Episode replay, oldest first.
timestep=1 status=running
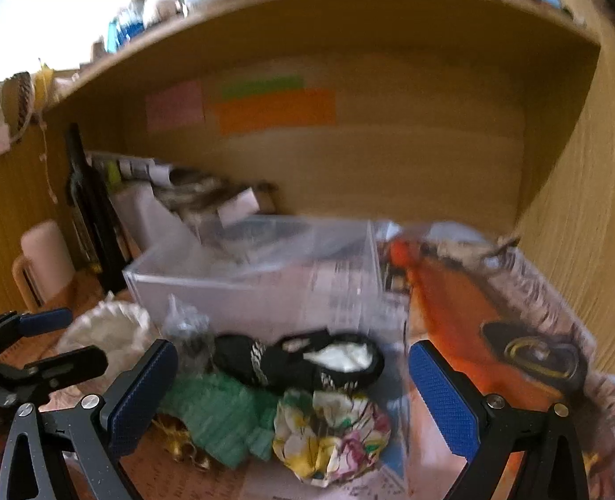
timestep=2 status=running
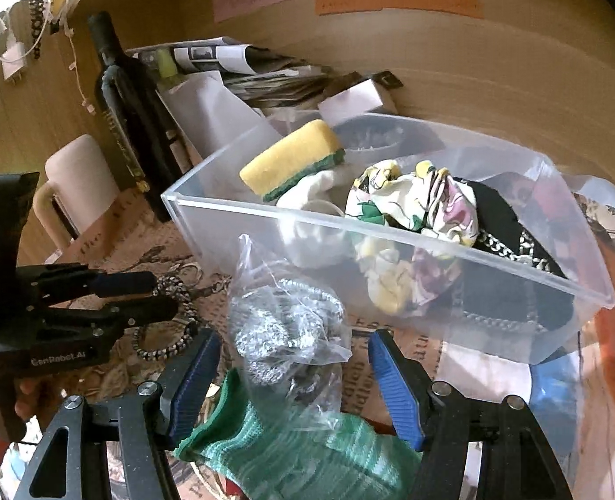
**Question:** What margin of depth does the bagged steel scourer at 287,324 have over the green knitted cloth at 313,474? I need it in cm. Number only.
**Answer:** 3.5

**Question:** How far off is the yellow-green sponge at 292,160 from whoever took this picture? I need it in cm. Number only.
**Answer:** 17.0

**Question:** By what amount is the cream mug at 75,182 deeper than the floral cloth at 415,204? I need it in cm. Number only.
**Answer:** 10.0

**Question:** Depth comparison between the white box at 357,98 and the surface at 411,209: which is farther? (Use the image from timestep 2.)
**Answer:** white box at 357,98

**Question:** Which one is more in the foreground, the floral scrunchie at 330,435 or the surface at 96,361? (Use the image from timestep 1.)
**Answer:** surface at 96,361

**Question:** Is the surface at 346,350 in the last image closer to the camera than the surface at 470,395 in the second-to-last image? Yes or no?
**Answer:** No.

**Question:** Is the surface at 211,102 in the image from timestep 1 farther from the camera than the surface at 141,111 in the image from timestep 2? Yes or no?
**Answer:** Yes.

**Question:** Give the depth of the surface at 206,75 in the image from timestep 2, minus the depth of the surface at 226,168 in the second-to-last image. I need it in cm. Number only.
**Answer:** -22.4

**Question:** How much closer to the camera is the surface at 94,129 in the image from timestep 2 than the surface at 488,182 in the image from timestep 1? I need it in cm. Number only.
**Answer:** 9.2

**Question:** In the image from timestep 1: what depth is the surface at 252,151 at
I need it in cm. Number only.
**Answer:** 44.9

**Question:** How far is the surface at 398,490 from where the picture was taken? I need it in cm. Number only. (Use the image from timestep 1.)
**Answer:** 11.5

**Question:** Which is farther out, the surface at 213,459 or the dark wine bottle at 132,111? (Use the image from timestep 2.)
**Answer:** dark wine bottle at 132,111

